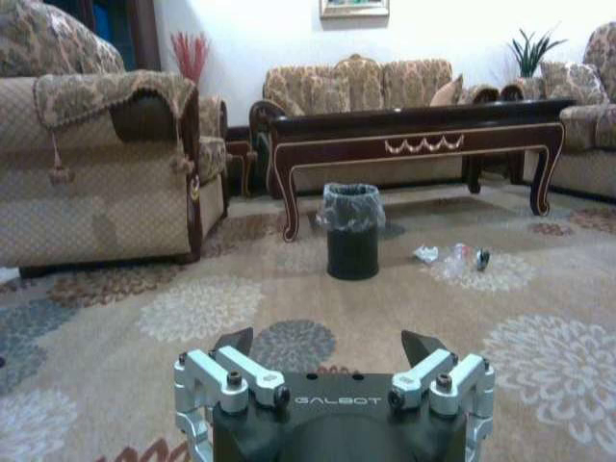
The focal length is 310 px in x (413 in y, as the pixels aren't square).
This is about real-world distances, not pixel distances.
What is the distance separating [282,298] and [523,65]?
3.736 meters

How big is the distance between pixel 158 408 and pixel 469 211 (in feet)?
6.335

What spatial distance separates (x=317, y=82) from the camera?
10.224 feet

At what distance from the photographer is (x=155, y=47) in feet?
10.563

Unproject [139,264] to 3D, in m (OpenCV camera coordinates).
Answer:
(-0.865, 0.127, 1.534)

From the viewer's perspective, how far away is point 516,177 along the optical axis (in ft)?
8.741

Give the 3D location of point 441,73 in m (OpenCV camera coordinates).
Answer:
(1.366, -1.252, 3.304)

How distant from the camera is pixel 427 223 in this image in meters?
1.843

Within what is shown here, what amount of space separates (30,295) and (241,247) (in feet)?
2.961

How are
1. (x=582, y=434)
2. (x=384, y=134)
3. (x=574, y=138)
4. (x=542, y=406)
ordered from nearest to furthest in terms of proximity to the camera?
(x=582, y=434) < (x=542, y=406) < (x=384, y=134) < (x=574, y=138)

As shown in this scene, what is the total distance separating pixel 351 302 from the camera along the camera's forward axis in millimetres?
1089

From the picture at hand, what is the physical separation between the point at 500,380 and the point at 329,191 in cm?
75.7

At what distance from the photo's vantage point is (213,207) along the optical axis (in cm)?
192.0

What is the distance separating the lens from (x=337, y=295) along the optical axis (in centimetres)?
114.4

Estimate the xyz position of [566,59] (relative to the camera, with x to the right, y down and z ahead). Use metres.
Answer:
(3.009, -1.519, 3.679)

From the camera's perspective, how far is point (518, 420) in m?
0.618

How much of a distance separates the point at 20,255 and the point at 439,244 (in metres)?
1.971

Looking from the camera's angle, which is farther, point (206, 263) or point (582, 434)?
point (206, 263)

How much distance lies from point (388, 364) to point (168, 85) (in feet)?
3.810

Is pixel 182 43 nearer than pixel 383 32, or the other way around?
pixel 182 43

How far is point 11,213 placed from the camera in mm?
1395

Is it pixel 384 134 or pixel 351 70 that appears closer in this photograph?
pixel 384 134

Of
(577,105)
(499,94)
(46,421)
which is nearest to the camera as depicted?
(46,421)
